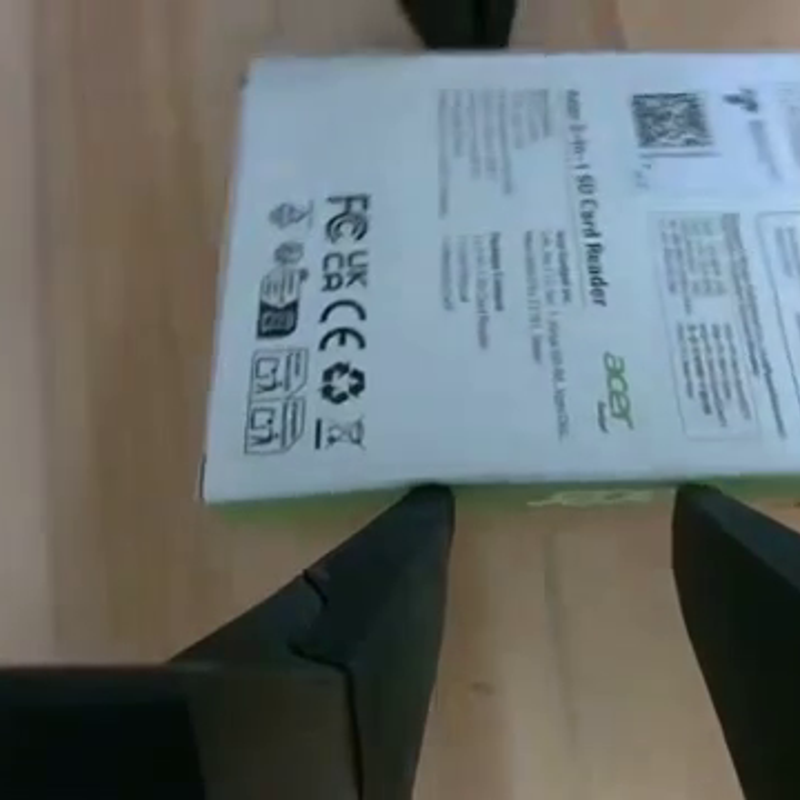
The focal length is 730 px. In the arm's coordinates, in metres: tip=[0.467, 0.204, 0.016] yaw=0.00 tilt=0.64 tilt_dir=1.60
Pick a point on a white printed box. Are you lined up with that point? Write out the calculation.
White printed box: at (581, 303)
Where the gripper would land, going straight down: (568, 538)
Offset right in the picture ≈ 0.002 m
Offset up in the picture ≈ 0.035 m
Picture right, in the arm's axes = (cos(yaw), sin(yaw)) = (cos(0.00), sin(0.00)) = (1.000, 0.000)
Picture up, in the arm's axes = (-sin(yaw), cos(yaw)) = (0.000, 1.000)
Move = offset right × picture right + offset up × picture up = 0.002 × (1.000, 0.000) + 0.035 × (0.000, 1.000) = (0.002, 0.035) m
New position = tip + move = (0.467, 0.204) + (0.002, 0.035) = (0.469, 0.239) m
Distance to move = √(0.002² + 0.035²) = 0.035 m
Lined up (within 0.02 m)? 0.035 ≥ 0.02, so no
